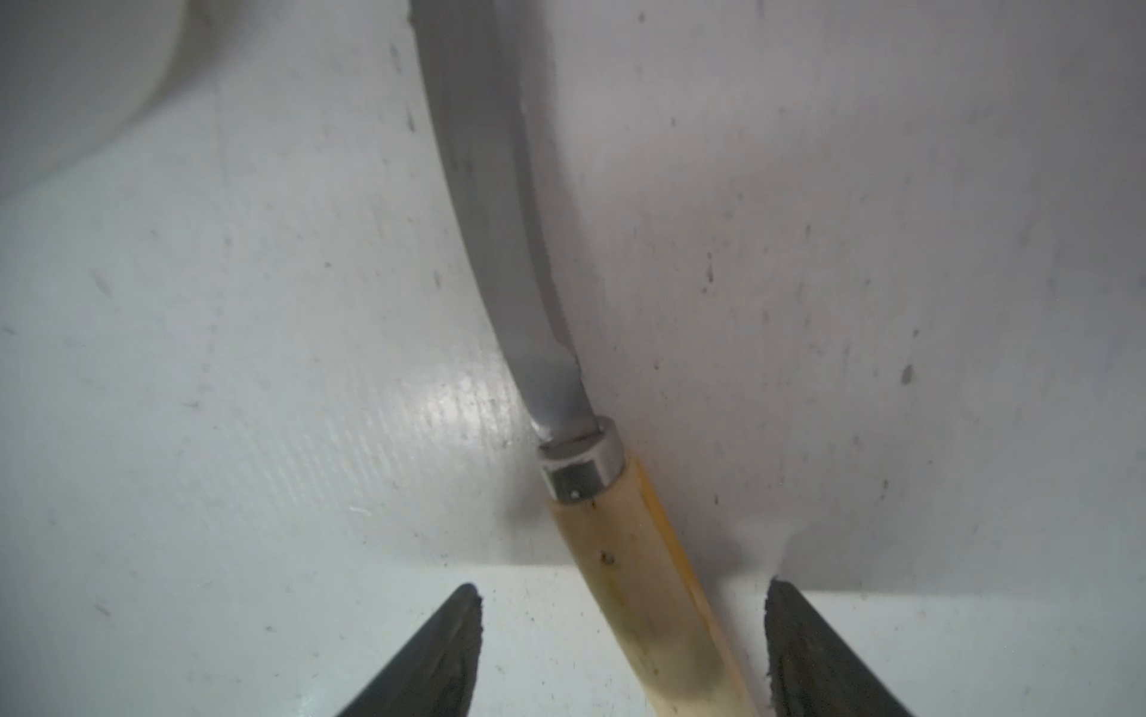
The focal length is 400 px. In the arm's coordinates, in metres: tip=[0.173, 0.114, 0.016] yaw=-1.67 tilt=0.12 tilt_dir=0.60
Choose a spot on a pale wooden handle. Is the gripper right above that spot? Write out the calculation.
Pale wooden handle: at (625, 545)
Going straight down, the gripper lands at: (601, 600)
Offset right in the picture ~ 0.006 m
Offset up in the picture ~ 0.025 m
Picture right, in the arm's axes = (cos(yaw), sin(yaw)) = (cos(-1.67), sin(-1.67)) = (-0.099, -0.995)
Picture up, in the arm's axes = (-sin(yaw), cos(yaw)) = (0.995, -0.099)
Move = offset right * picture right + offset up * picture up = 0.006 * (-0.099, -0.995) + 0.025 * (0.995, -0.099) = (0.024, -0.008) m
New position = tip + move = (0.173, 0.114) + (0.024, -0.008) = (0.197, 0.106) m
Distance to move = sqrt(0.024**2 + (-0.008)**2) = 0.025 m
Lined up (within 0.02 m)? 0.025 >= 0.02, so no
